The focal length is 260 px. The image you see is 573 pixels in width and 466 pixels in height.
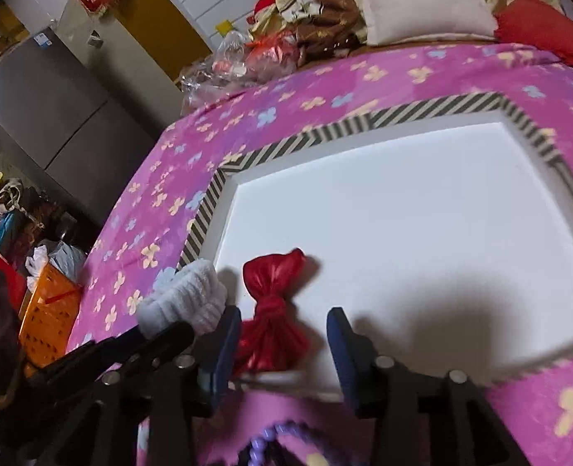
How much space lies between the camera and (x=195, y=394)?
6.6 centimetres

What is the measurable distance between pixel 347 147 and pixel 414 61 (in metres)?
0.258

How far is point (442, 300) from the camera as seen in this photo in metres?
0.130

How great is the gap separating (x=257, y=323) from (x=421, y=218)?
0.455ft

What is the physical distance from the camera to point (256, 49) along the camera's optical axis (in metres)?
0.664

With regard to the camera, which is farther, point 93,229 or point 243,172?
point 93,229

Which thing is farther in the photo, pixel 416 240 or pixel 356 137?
pixel 356 137

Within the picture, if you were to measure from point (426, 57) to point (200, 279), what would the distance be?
47.0cm

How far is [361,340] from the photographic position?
0.091 m

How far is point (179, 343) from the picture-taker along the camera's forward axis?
0.462 feet

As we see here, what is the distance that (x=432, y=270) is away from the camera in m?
0.144

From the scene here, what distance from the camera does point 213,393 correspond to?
68mm

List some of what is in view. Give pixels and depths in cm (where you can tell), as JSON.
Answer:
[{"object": "scrunchie", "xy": [185, 300], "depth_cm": 16.6}, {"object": "red bow", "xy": [274, 311], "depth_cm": 15.7}, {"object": "purple bead bracelet", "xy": [266, 462]}]

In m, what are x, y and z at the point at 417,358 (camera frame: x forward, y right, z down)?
(0.118, 0.076, 0.071)

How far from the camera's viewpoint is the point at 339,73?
41.1 cm

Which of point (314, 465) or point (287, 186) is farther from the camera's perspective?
point (287, 186)

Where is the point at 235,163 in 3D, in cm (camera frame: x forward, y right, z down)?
(28.4, -5.9, -8.1)

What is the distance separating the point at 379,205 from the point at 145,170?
24.52 inches
